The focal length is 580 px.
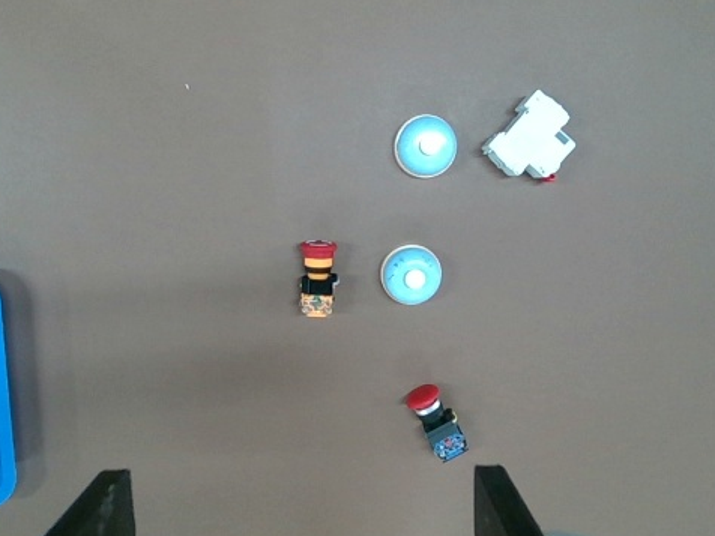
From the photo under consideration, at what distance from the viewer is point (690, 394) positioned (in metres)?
0.651

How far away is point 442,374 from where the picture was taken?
0.642 meters

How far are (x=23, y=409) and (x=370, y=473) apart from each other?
39.5 cm

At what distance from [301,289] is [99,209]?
23.1 centimetres

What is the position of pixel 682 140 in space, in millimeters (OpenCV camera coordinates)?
(341, -134, 614)

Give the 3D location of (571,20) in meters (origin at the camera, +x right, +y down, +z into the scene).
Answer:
(0.218, -0.253, 0.596)

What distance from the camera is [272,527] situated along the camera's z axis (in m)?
0.661

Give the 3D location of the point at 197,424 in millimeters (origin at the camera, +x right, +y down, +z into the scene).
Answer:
(-179, 174, 642)

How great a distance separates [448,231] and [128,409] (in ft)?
1.320

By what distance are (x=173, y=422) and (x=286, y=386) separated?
0.133m

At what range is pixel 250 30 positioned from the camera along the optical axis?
1.935 feet

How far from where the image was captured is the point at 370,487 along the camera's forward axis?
65.7cm

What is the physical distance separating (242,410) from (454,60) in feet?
1.436

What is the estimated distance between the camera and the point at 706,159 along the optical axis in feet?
2.026

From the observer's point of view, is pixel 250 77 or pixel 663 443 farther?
pixel 663 443

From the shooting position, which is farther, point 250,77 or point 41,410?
point 41,410

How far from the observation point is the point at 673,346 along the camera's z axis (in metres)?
0.644

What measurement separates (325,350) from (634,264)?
0.346 m

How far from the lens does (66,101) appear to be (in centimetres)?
59.3

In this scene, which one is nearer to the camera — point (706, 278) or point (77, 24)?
point (77, 24)

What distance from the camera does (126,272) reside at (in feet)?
2.028
